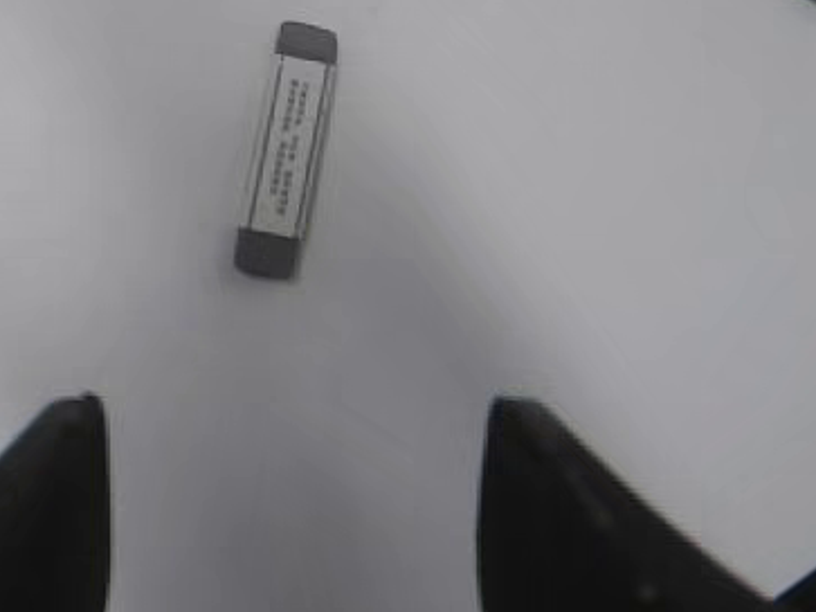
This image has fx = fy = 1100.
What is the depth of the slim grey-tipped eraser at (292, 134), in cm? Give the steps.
Real size ≈ 6.6 cm
Endpoints: (263, 278), (314, 27)
Size in the image = √((314 − 263)² + (278 − 27)²) = 256 px
Distance from the camera = focal length × real size ÷ size in the image = 1100 × 6.6 ÷ 256 = 28.4 cm
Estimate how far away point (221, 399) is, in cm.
27.7
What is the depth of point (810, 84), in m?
0.30
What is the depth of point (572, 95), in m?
0.29
